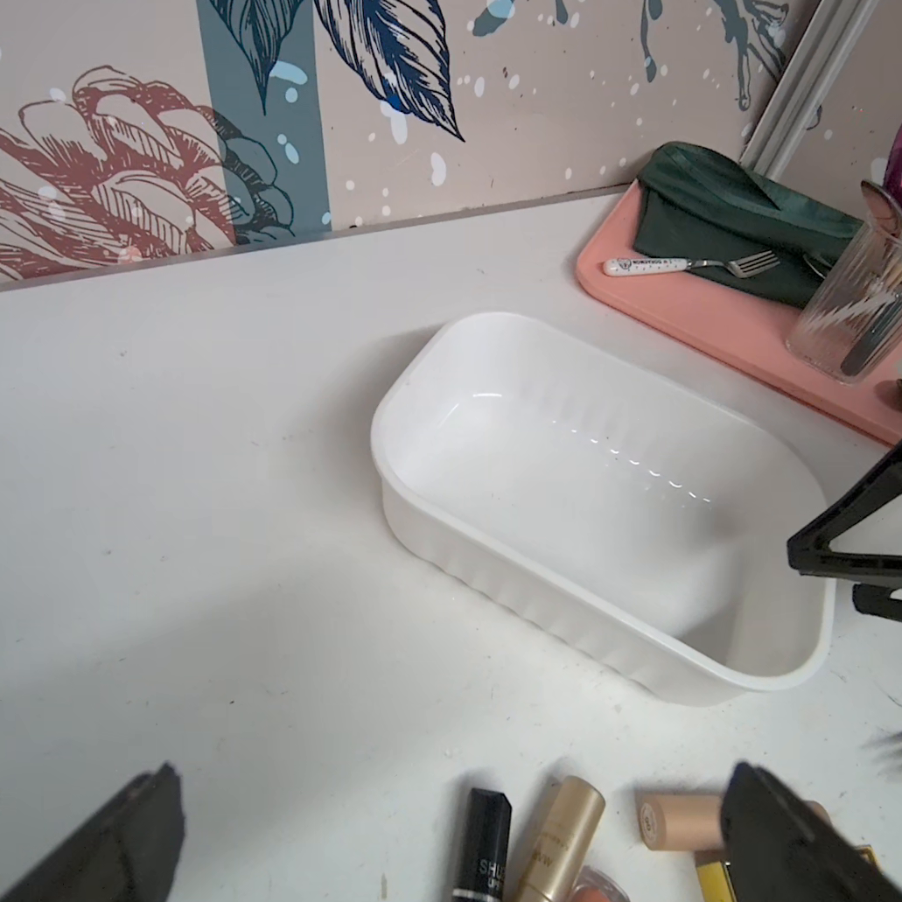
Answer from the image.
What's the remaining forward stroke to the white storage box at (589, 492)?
0.274 m
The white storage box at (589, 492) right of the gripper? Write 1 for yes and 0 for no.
1
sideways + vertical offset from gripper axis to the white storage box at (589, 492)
right 0.089 m, down 0.104 m
